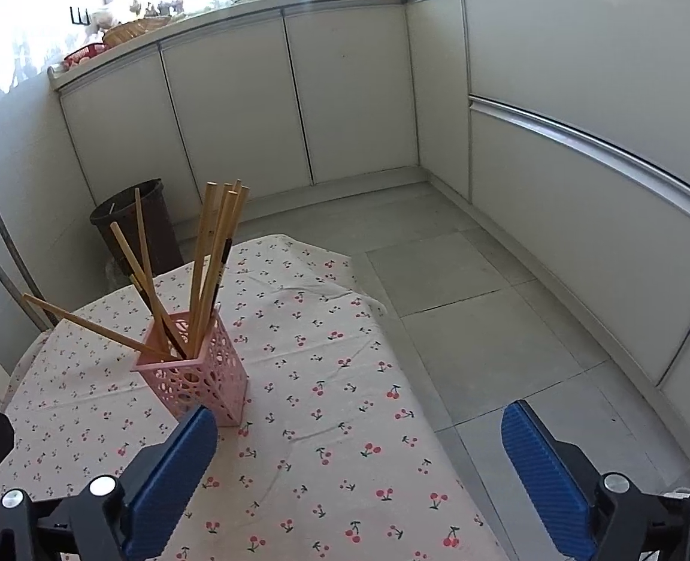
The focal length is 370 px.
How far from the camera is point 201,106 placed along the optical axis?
1.036m

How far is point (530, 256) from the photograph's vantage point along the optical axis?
32.22 inches

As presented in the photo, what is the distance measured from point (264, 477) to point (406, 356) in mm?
469

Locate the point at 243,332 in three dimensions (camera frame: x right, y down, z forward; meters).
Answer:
(-0.124, 0.063, 0.437)

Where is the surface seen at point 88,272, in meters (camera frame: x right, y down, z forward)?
(-0.823, -0.042, 0.980)

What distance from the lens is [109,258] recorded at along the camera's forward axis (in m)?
1.010

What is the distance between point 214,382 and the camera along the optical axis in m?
0.298

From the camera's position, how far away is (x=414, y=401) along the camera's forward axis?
33.5 cm

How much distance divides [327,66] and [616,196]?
95.0 cm

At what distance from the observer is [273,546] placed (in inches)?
9.18

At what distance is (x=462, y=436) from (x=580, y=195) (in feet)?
1.573

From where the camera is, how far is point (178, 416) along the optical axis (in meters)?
0.327

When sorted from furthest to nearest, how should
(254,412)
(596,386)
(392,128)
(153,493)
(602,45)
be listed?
(392,128), (596,386), (602,45), (254,412), (153,493)

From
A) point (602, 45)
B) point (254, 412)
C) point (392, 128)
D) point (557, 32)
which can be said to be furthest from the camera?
point (392, 128)

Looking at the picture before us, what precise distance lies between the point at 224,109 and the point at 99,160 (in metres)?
0.479

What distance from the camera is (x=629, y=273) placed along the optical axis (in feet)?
1.574

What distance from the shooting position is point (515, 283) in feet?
2.767

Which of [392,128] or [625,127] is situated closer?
[625,127]

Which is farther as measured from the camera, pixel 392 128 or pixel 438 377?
pixel 392 128

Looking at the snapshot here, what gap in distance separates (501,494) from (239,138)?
119.8 cm

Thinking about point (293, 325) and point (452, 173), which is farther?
point (452, 173)

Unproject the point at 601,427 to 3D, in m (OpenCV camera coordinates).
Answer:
(0.448, 0.249, 0.494)

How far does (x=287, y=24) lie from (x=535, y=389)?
3.919 ft
